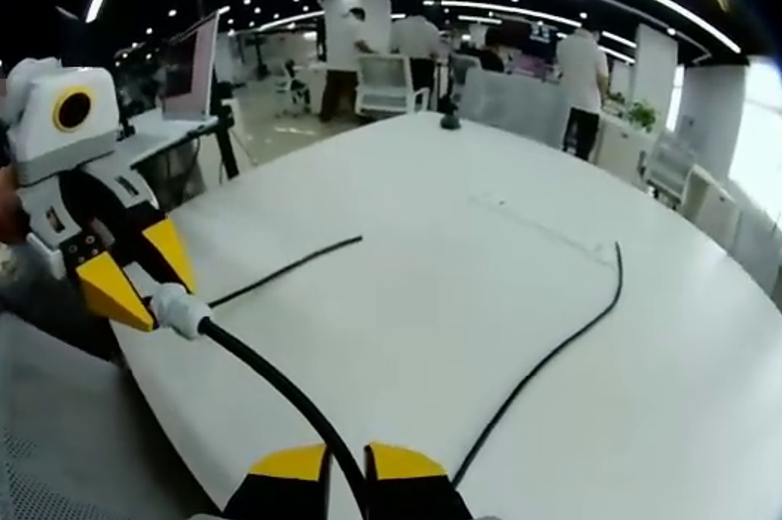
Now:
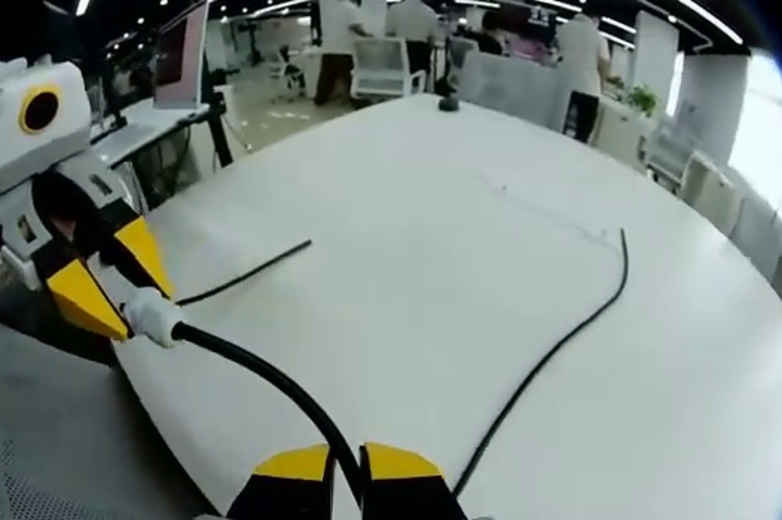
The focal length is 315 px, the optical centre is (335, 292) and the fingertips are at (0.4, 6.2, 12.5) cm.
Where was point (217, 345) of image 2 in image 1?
[230, 344]
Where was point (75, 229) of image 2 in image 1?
[98, 226]
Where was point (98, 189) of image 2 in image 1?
[125, 190]
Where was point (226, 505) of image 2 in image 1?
[224, 504]
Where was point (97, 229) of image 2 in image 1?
[124, 226]
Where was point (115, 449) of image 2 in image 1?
[118, 446]
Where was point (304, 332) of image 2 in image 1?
[309, 337]
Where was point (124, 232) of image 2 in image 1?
[151, 230]
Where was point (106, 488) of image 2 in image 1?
[108, 485]
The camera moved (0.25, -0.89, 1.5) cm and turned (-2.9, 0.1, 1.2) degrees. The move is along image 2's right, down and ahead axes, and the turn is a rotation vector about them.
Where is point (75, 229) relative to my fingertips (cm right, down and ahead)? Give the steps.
Match in image 1: (98, 226)
Lens distortion: too large to triangulate
Depth by eye ≈ 14.2 cm
Right of the camera ≈ -16.1 cm
Down from the camera ≈ -3.9 cm
Offset = (right, down, depth) - fingertips = (-16.1, -3.9, 14.2) - (0.4, 6.2, 12.5) = (-16.5, -10.1, 1.7) cm
Between the fingers? no
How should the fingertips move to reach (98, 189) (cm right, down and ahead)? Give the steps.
Match in image 1: (125, 190)
Lens distortion: too large to triangulate
Depth by eye ≈ 13.5 cm
Right of the camera ≈ -13.5 cm
Down from the camera ≈ -5.9 cm
Offset = (right, down, depth) - fingertips = (-13.5, -5.9, 13.5) - (0.4, 6.2, 12.5) = (-13.9, -12.1, 1.0) cm
Between the fingers? no
